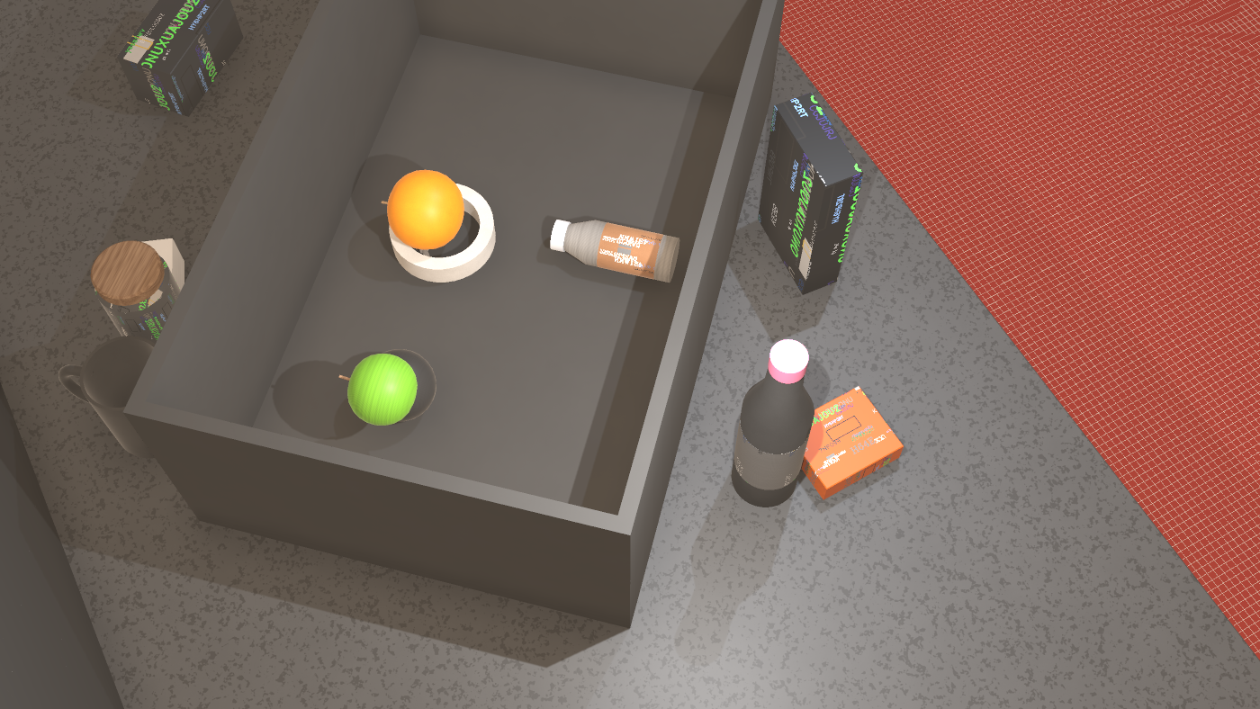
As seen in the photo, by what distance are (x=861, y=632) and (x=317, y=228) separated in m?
0.634

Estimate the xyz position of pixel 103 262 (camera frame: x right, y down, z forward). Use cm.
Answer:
(-46.2, -8.1, 124.5)

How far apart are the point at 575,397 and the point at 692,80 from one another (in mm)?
385

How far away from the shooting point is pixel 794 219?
1.334 metres

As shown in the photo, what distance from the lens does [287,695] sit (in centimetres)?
120.2

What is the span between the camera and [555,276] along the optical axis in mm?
1397

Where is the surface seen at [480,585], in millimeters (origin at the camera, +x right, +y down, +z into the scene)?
(-130, 200, 1231)

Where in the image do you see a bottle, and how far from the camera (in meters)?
[774,429], 1.154 meters

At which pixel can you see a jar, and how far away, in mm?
(135,288), 1232 mm

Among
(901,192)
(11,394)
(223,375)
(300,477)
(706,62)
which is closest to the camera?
(300,477)

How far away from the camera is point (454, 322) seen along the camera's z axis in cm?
137.2

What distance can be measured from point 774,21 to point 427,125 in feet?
1.296

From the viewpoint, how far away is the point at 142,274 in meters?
1.238

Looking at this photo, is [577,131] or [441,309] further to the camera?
[577,131]

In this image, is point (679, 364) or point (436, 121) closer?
point (679, 364)

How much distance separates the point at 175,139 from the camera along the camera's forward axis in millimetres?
1481

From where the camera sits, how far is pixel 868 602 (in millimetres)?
1241

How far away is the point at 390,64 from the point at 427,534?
555mm

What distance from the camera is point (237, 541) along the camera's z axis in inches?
49.92
